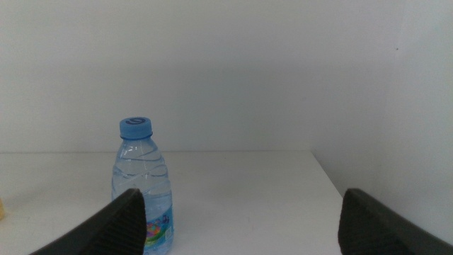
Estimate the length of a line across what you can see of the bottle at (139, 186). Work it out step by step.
True size ≈ 6.0 cm
Opposite edges: (112, 188), (170, 184)
Size in the image = √((170 - 112)² + (188 - 184)²) = 58 px
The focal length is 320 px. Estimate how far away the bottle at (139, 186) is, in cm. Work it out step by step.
Depth = focal length × true size / size in the image = 320 × 6.0 / 58 = 33.1 cm
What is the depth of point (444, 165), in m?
0.468
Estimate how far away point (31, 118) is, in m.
0.612
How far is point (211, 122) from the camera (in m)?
0.630
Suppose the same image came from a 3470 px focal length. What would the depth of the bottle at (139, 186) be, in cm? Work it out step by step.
Depth = focal length × true size / size in the image = 3470 × 6.0 / 58 = 359.0 cm
